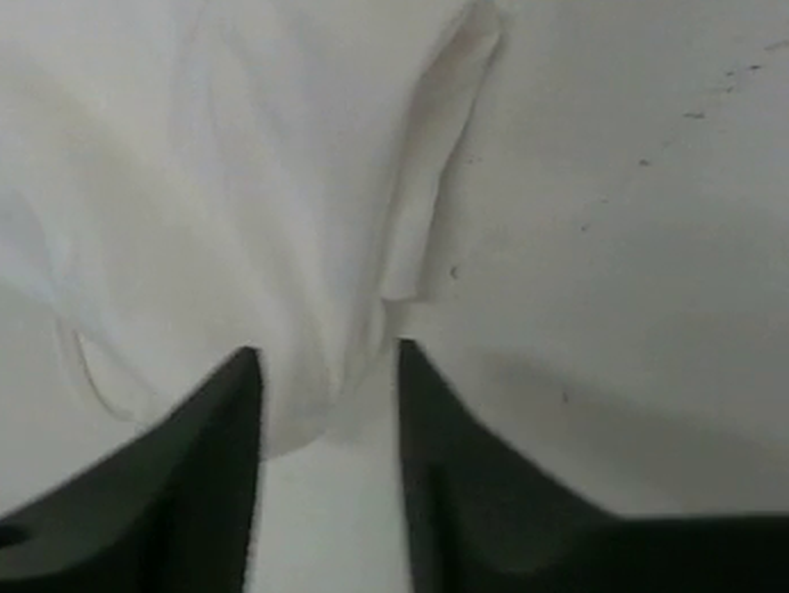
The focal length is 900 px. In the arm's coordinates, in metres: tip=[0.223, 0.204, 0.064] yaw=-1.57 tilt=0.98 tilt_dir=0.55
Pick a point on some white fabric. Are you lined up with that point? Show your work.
White fabric: at (149, 74)
Going straight down, the gripper lands at: (473, 324)
Error right in the picture ~ -0.075 m
Error up in the picture ~ 0.055 m
Picture right, in the arm's axes = (cos(yaw), sin(yaw)) = (cos(-1.57), sin(-1.57)) = (0.001, -1.000)
Picture up, in the arm's axes = (-sin(yaw), cos(yaw)) = (1.000, 0.001)
Move = error right * picture right + error up * picture up = -0.075 * (0.001, -1.000) + 0.055 * (1.000, 0.001) = (0.055, 0.075) m
New position = tip + move = (0.223, 0.204) + (0.055, 0.075) = (0.278, 0.279) m
Length of the move = sqrt(0.055**2 + 0.075**2) = 0.093 m
Lined up (within 0.02 m)? 0.093 >= 0.02, so no
